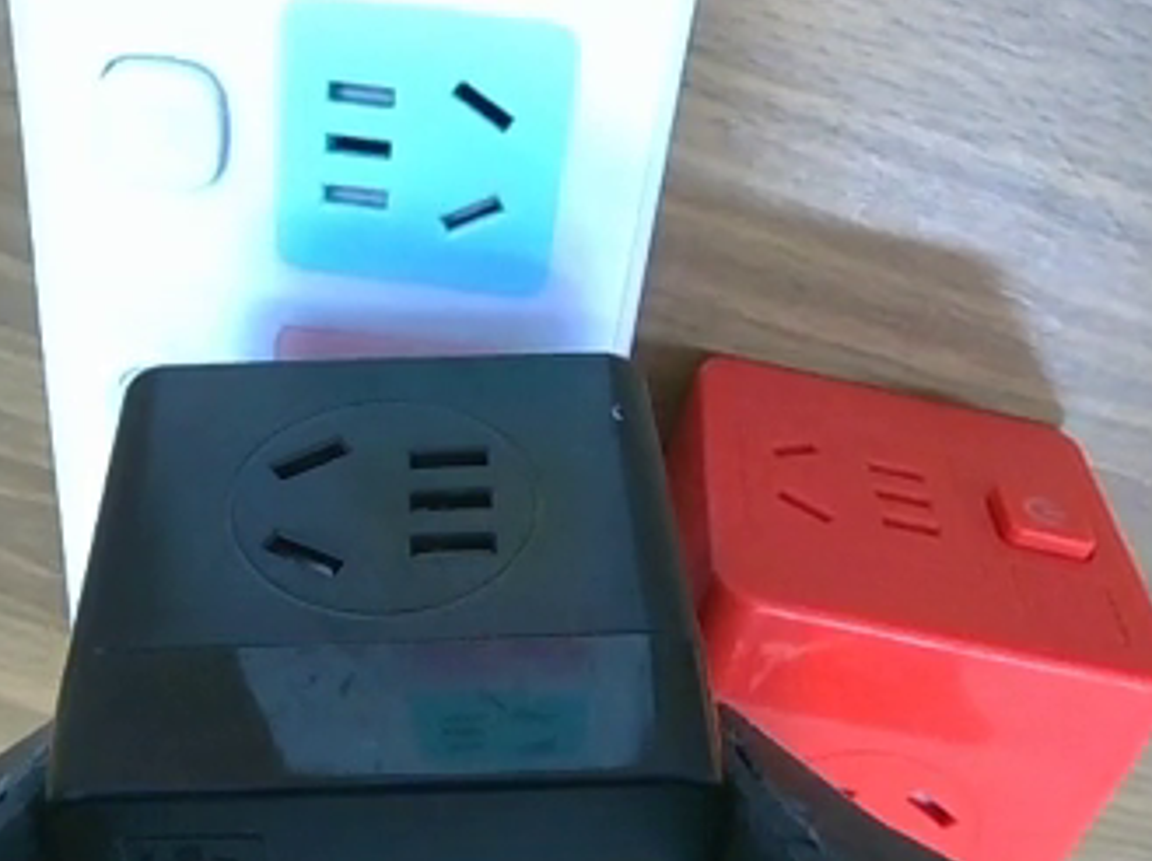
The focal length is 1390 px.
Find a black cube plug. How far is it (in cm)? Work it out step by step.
Position in the image: (390, 775)
Edge pixels: (58, 733), (709, 716)
Span in the image = sqrt((709 - 58)^2 + (733 - 716)^2) = 651 px
Actual span ≈ 5.7 cm
Distance from the camera = focal length * actual span / span in the image = 1390 * 5.7 / 651 = 12.2 cm
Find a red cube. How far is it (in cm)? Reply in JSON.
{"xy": [926, 610], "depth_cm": 16.6}
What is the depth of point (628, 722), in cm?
12.1
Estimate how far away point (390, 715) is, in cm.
12.2
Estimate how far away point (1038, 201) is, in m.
0.19
